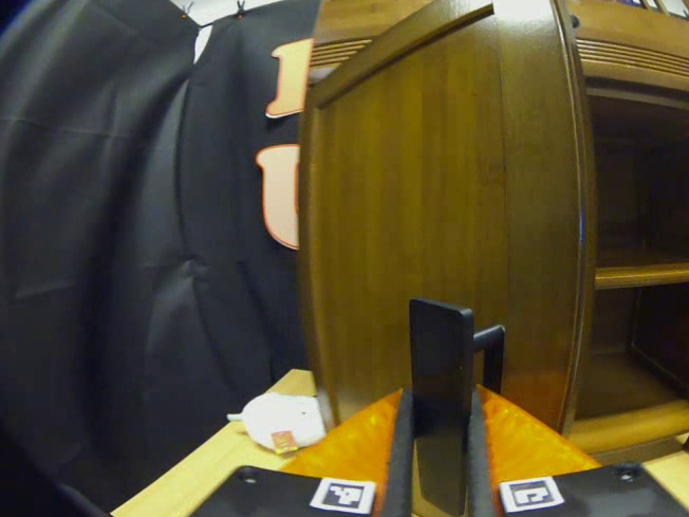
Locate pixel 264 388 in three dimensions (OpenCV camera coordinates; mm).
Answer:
(-297, 496, 1067)

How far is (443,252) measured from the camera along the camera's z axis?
175mm

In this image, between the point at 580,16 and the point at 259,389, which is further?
the point at 259,389

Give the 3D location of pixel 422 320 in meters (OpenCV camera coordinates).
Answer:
(0.029, 0.027, 0.124)

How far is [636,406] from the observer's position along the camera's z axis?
0.348 metres

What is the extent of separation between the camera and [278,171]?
0.898 metres

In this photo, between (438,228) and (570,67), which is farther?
(438,228)

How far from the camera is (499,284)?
0.462ft

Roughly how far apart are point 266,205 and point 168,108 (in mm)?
482

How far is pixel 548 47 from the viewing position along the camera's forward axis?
0.092m

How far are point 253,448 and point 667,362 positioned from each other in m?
0.784

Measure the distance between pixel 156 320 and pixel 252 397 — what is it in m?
0.431

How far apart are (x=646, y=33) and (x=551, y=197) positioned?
1.258 ft

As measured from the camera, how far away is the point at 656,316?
0.437m

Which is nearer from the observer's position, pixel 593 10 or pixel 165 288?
pixel 593 10

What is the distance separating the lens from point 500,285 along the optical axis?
0.140 m

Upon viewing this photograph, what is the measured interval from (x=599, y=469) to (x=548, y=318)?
74 mm

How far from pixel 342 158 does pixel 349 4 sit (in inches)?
10.20

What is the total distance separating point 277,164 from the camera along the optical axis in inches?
35.26

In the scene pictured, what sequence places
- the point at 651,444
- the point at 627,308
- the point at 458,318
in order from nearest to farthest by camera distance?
the point at 458,318 → the point at 651,444 → the point at 627,308

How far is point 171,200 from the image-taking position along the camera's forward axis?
34.44 inches

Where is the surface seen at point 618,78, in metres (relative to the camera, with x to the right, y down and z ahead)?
(0.270, -0.217, 0.216)

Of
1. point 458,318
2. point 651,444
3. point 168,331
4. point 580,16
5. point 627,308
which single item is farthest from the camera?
point 168,331
